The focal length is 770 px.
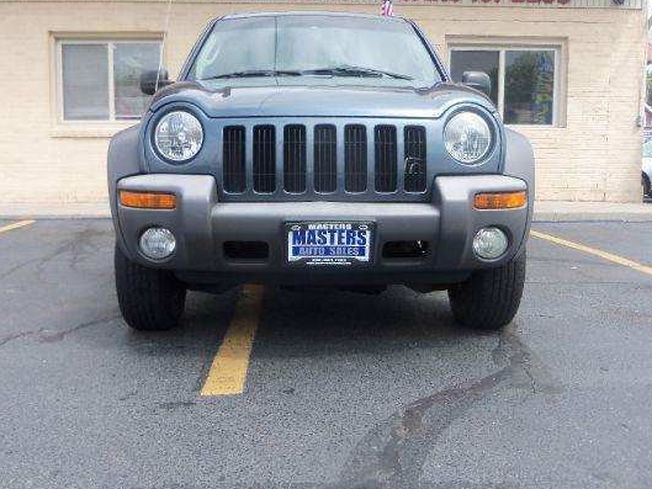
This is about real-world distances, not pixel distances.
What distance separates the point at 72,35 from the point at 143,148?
8.66 metres

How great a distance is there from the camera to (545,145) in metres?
11.6

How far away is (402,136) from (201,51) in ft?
5.90

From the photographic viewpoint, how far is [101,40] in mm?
11240

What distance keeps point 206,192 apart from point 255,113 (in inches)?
16.9

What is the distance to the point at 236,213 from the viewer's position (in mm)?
3227

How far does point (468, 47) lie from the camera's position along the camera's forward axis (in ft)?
38.0

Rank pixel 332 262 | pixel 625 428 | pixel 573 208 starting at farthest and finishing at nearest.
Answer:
pixel 573 208, pixel 332 262, pixel 625 428

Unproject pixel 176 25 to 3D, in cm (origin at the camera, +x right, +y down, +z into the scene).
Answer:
(-216, -318, 1104)

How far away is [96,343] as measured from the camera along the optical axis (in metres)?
3.85

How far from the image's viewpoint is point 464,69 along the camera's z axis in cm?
1158

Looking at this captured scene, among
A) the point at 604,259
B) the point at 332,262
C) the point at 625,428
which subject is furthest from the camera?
the point at 604,259

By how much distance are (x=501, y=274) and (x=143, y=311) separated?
1767 mm

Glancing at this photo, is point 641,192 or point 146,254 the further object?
point 641,192

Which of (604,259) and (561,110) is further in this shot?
(561,110)

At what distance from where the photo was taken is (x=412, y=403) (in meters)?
3.01

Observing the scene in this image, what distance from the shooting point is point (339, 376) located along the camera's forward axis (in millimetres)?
3339

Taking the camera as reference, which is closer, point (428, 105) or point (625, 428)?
point (625, 428)

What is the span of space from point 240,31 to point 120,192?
68.3 inches

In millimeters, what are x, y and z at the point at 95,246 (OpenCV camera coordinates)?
(-2158, 23, 7149)

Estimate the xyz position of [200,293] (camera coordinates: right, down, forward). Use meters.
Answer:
(-0.83, 0.32, 5.03)

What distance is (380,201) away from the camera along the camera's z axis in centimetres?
338

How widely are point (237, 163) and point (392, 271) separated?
2.73ft
